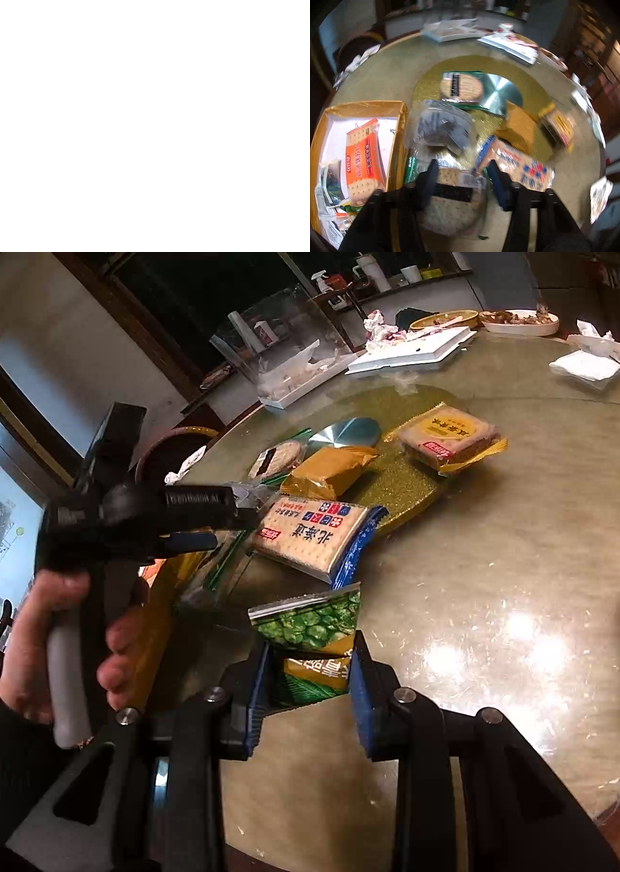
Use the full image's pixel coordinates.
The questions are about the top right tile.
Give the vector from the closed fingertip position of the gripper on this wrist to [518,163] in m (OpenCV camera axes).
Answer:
(0.068, 0.005, 0.003)

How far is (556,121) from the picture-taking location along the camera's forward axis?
0.179 meters

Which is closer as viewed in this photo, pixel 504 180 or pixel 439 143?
pixel 504 180

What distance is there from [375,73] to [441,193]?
0.392 metres

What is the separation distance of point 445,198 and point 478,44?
47.4cm

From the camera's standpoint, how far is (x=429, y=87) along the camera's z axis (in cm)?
22.0

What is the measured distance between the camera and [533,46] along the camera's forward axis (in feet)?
1.371

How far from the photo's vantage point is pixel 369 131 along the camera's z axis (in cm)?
12.9

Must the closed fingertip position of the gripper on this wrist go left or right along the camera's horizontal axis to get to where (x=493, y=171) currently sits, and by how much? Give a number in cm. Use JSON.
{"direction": "right", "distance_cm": 2.7}

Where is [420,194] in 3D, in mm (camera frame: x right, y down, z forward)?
(-30, 43, 70)

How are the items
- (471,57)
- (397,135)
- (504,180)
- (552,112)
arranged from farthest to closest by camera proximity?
(471,57) > (552,112) > (397,135) > (504,180)

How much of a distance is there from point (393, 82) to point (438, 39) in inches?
9.84

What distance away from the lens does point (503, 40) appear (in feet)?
1.188

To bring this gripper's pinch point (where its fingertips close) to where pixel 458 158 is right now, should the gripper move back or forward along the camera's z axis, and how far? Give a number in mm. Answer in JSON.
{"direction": "forward", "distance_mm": 32}

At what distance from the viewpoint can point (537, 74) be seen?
0.332 metres

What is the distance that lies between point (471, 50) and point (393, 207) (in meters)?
0.423

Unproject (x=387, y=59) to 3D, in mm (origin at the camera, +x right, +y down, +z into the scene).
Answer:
(-273, -259, 308)

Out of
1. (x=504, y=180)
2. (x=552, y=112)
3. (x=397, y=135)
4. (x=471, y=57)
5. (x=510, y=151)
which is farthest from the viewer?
(x=471, y=57)

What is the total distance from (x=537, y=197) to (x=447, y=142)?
10.5 centimetres

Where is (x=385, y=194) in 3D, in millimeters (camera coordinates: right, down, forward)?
(-60, 48, 68)

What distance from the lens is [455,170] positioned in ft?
0.373

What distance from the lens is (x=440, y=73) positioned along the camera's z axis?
24.3cm

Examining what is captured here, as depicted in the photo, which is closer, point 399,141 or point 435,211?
point 435,211

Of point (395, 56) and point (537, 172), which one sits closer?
point (537, 172)

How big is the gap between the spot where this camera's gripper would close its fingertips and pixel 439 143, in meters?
0.034

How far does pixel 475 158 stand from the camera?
0.165 metres
